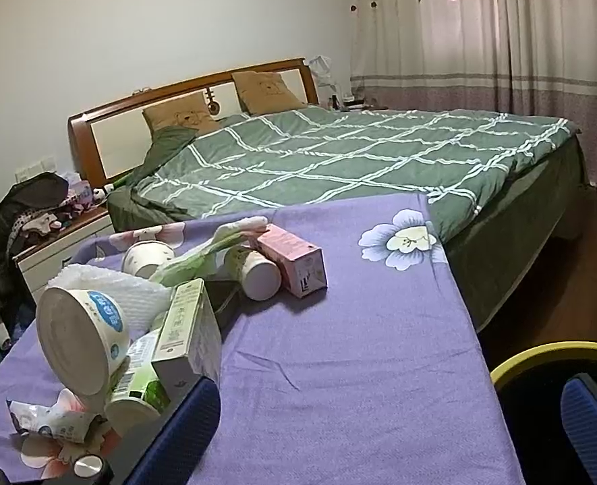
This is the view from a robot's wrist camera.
### What's nearer the camera in this picture, the tub seen at (80,329) or the yellow-rimmed bin seen at (536,430)?
the tub

### Let me check the distance from the tub seen at (80,329) to the spot at pixel (371,223). Measure in feet.
1.4 feet

### Which object has the greater depth, the spot at pixel (335,87) or the spot at pixel (568,177)?
the spot at pixel (335,87)

### Which would the camera see as farther away: the spot at pixel (338,142) or the spot at pixel (371,223)?
the spot at pixel (338,142)

### Depth to the spot at pixel (115,280), please. Measure in feet.
1.1 feet

